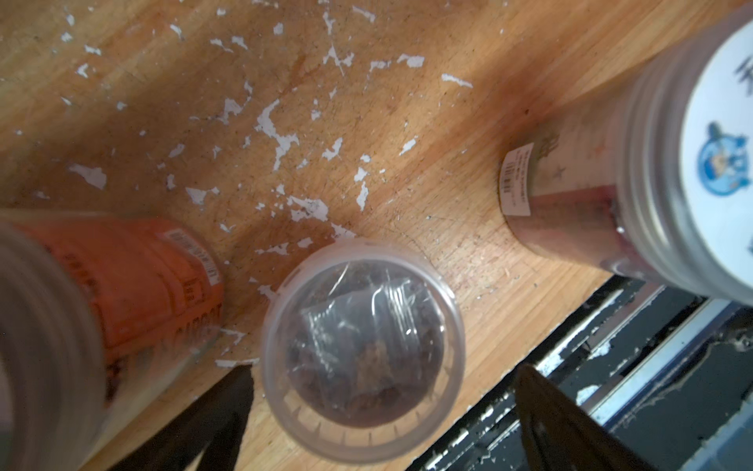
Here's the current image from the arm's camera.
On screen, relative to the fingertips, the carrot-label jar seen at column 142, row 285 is higher.
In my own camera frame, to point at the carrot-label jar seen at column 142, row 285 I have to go up.
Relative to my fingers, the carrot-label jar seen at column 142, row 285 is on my left.
